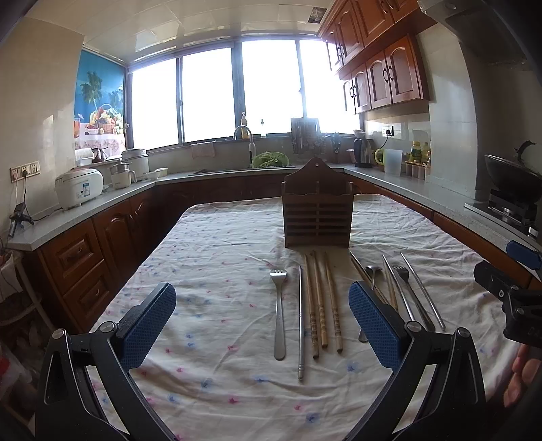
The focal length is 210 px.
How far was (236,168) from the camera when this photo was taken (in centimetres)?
193.0

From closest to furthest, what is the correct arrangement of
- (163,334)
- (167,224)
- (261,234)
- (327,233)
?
(163,334)
(327,233)
(261,234)
(167,224)

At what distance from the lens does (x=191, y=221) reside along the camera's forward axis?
65.2 centimetres

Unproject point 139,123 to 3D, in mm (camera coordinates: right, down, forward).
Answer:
(-1427, -1159, 1954)

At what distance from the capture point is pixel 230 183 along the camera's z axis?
1453 millimetres

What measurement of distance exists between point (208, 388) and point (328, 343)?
0.143 metres

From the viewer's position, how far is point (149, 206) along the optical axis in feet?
4.523

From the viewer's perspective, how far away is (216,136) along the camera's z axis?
2045mm

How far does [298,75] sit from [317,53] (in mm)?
393

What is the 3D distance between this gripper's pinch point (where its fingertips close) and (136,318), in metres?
0.080

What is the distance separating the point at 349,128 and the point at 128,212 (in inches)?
86.19

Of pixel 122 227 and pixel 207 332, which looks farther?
pixel 122 227

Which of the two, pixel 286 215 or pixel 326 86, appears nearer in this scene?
pixel 286 215

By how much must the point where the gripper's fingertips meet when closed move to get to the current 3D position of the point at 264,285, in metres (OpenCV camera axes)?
(0.007, 0.065, 0.196)

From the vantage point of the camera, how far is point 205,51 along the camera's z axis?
1697 millimetres

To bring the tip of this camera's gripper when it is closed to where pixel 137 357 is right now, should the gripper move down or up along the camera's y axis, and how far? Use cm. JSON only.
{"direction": "down", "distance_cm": 1.9}

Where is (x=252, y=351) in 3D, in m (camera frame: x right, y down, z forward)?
(-0.009, 0.146, 0.206)

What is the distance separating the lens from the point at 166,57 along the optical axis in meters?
1.653

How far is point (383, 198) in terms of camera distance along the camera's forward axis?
0.715 metres

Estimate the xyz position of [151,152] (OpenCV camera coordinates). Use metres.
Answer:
(-1.170, -0.749, 1.932)

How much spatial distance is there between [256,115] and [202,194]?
1078 mm

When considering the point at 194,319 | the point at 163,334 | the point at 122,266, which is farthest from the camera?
the point at 122,266

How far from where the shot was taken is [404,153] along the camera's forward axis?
1199 mm

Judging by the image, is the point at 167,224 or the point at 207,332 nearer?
the point at 207,332

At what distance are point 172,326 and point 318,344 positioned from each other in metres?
0.191

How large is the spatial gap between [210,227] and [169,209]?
3.591ft

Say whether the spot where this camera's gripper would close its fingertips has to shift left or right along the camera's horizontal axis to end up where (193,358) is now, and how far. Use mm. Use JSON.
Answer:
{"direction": "left", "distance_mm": 77}
